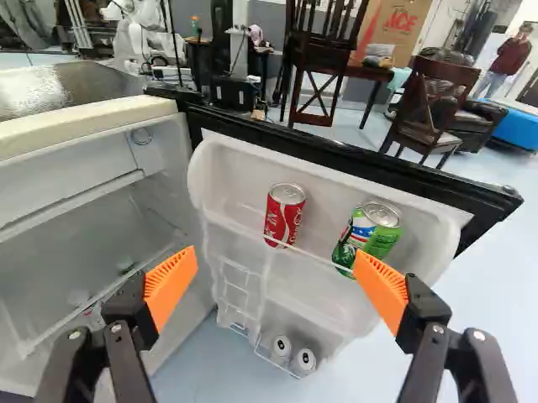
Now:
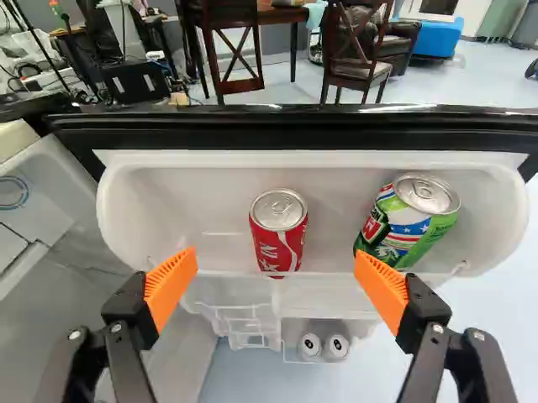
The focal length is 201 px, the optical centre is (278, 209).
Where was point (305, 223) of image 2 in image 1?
[300, 207]
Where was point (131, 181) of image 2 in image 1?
[213, 151]
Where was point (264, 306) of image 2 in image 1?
[256, 277]
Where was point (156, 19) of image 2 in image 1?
[265, 51]
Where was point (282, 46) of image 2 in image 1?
[361, 97]
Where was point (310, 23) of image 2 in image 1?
[392, 84]
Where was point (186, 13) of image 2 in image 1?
[289, 53]
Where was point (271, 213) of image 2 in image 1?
[281, 193]
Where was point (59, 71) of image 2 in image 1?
[180, 69]
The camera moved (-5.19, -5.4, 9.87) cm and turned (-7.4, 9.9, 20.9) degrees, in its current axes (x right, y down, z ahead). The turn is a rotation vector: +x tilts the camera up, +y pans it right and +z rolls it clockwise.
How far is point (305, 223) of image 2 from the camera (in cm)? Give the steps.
Same point in image 1: (300, 207)
Lens distortion: small
Without the rotation = (300, 207) rotated by (7.4, -9.9, -20.9) degrees = (259, 180)
Parallax in x = 259 - 305 = -46 px
Pixels from centre = 259 - 278 = -19 px
Depth = (focal length * move right - pixels from centre * move ahead) / parallax = (201 * (-5.19) - (-19) * 9.87) / (-46) = (-1043.19 - (-187.53)) / (-46) = -855.66 / (-46) = 18.6 cm
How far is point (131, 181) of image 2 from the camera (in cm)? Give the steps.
Same point in image 1: (213, 151)
Lens distortion: small
Without the rotation = (213, 151) rotated by (7.4, -9.9, -20.9) degrees = (145, 154)
Parallax in y = 154 - 181 = -27 px
Pixels from centre = 154 - 209 = -55 px
Depth = (focal length * move down - pixels from centre * move ahead) / parallax = (201 * (-5.4) - (-55) * 9.87) / (-27) = (-1085.4 - (-542.85)) / (-27) = -542.55 / (-27) = 20.1 cm
